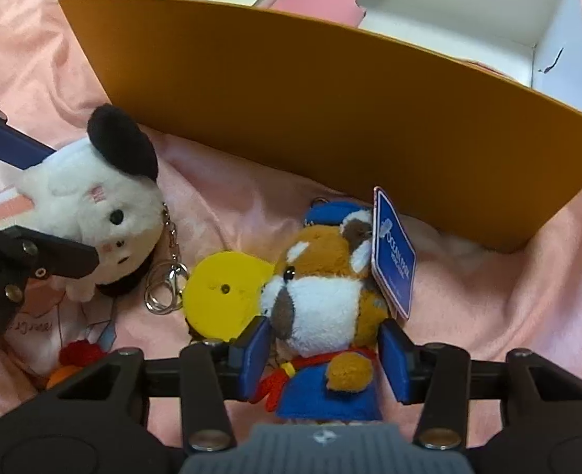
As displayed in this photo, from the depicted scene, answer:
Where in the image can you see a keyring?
(164,284)

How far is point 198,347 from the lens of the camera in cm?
10.0

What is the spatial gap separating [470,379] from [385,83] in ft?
0.37

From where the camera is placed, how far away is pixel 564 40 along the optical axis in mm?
187

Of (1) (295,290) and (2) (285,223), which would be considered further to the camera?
(2) (285,223)

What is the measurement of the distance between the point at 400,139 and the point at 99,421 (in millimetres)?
156

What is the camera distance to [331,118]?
17.4 centimetres

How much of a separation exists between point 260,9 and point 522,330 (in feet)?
0.61

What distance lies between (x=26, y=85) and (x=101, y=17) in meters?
0.13

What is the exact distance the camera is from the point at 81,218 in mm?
161

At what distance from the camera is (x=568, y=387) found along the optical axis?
0.06m

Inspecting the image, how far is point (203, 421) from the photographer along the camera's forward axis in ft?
0.21

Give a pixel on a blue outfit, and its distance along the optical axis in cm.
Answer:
(314, 399), 11.4 cm

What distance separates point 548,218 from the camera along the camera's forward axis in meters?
0.16

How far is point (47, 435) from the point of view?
5.0 centimetres

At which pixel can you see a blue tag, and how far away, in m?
(393, 252), 0.136 m

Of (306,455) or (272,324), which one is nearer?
(306,455)

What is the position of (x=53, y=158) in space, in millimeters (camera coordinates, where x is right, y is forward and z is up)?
(-120, 167, 38)

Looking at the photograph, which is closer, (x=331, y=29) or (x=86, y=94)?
(x=331, y=29)

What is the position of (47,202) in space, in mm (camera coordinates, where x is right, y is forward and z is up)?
(-114, 156, 15)
